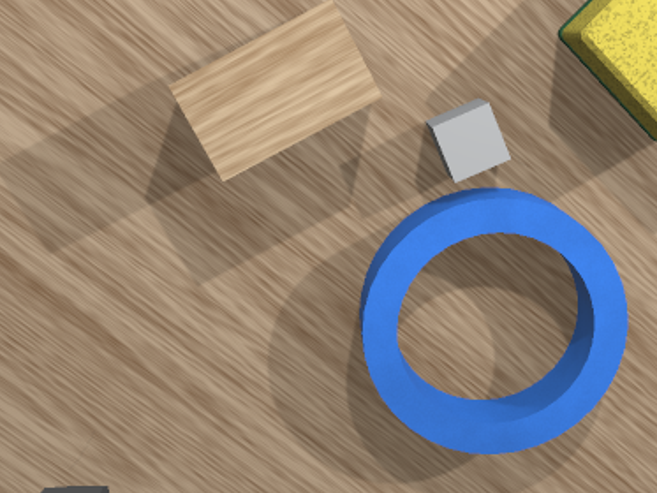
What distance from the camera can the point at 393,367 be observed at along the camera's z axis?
0.37m

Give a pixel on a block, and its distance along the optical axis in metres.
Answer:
(467, 139), 0.354 metres

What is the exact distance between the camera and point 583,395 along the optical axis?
0.38 m

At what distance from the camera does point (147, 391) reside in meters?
0.40

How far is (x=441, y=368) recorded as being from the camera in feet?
1.31

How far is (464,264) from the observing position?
1.273ft

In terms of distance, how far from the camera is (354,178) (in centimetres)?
38.0

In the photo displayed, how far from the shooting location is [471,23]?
36.7 centimetres

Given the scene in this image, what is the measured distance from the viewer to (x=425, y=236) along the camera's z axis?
36.1cm
